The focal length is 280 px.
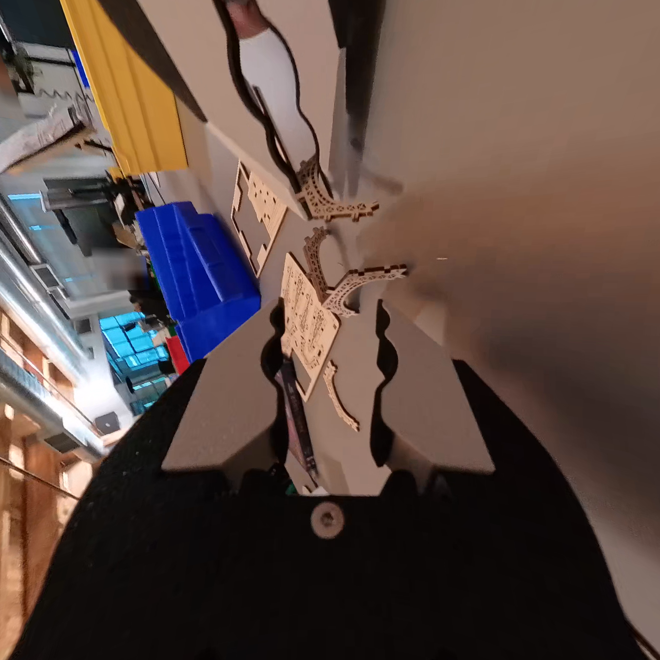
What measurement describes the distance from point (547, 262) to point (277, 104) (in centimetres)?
20.8

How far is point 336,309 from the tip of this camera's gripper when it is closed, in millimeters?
37

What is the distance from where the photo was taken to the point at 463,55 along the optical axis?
9.7 centimetres

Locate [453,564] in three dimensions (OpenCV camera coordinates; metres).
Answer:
(0.020, 0.038, 0.045)

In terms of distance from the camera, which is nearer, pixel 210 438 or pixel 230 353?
pixel 210 438

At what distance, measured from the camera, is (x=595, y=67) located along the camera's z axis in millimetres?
73

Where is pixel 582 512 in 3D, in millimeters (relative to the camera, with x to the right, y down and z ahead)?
(50, 36, 55)

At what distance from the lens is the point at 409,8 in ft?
0.350

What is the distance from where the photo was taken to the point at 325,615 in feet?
0.131

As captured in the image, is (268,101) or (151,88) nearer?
(268,101)

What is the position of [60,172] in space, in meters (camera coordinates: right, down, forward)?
(-4.573, -2.673, 4.696)

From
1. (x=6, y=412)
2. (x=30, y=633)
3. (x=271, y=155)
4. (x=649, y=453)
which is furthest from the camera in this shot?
(x=6, y=412)

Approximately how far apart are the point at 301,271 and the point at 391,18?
0.159 metres

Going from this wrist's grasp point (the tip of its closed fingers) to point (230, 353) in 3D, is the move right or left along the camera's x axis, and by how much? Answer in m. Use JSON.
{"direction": "left", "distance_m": 0.035}

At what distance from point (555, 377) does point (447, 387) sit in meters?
0.055

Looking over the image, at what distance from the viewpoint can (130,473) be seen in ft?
0.199

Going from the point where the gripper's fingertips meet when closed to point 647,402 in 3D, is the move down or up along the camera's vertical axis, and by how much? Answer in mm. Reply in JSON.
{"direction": "down", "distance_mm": 37}

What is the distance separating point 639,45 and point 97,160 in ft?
21.965

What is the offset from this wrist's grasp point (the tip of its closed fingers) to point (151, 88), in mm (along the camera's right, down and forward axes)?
(-263, -341, 255)

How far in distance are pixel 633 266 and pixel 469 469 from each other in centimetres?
7.6

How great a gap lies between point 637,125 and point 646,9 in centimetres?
2.4

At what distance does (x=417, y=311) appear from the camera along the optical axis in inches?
5.95

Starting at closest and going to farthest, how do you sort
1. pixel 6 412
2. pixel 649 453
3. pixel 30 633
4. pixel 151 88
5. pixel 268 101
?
1. pixel 30 633
2. pixel 649 453
3. pixel 268 101
4. pixel 151 88
5. pixel 6 412

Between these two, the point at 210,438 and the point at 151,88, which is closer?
the point at 210,438

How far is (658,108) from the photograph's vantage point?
2.65 inches

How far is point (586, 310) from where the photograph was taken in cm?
9.1

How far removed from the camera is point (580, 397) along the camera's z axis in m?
0.100
